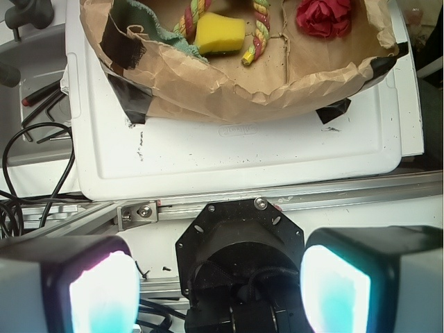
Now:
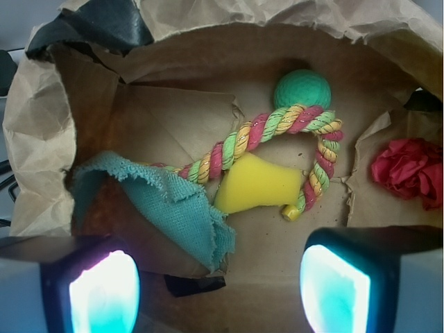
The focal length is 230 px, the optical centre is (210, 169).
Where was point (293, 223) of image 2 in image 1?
[252, 69]
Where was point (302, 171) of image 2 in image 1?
[252, 33]
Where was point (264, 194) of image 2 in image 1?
[222, 34]
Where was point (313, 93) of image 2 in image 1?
out of view
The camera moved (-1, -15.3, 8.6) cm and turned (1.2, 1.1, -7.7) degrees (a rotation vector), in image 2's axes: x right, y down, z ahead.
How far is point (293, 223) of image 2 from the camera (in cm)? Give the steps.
In image 1: (252, 69)
Lens distortion: small
Corrected for the turn = (252, 69) rotated by (-1.2, -1.1, 7.7) degrees = (260, 81)
Parallax in y = 81 - 223 = -142 px
Pixels from centre = 81 - 169 = -88 px
Depth = (focal length * move down - pixels from centre * move ahead) / parallax = (230 * (-15.3) - (-88) * 8.6) / (-142) = (-3519 - (-756.8)) / (-142) = -2762.2 / (-142) = 19.5 cm
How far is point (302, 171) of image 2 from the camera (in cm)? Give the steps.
In image 1: (252, 33)
Lens distortion: too large to triangulate
Depth ~ 18.9 cm
